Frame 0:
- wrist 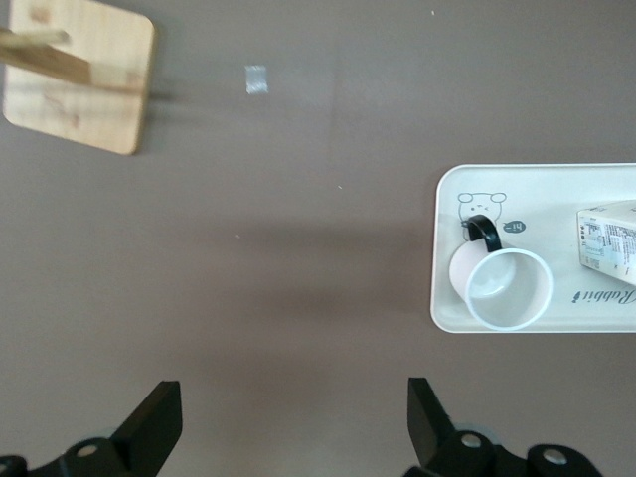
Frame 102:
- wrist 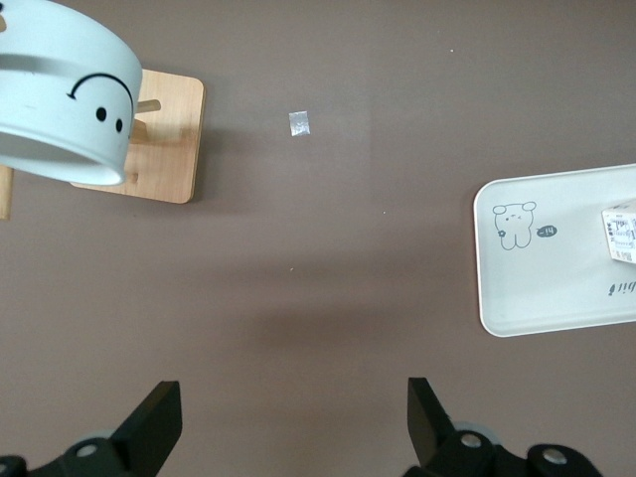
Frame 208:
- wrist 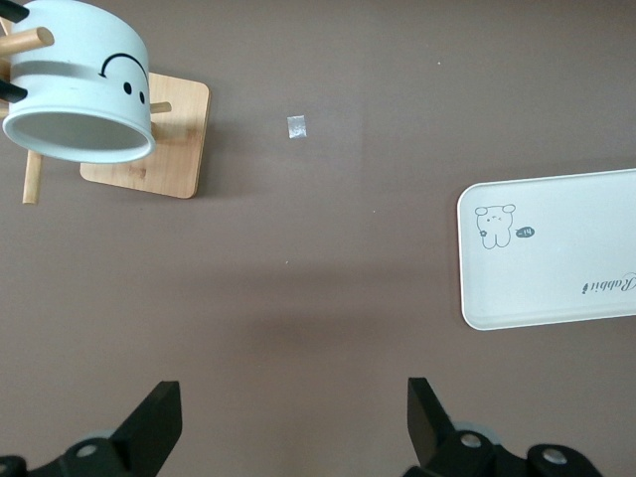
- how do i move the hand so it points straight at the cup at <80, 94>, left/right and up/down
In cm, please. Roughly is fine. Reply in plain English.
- Slide 14cm to the left and 15cm up.
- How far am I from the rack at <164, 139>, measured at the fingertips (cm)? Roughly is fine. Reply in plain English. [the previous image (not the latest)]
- Distance is 42cm.
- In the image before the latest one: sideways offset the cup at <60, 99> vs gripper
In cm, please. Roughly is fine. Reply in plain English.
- Close to 13cm to the left.
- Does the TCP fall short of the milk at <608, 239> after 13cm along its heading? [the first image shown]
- yes
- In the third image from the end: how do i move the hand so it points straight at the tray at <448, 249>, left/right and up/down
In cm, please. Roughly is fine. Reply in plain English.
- Correction is 17cm to the right and 2cm up.
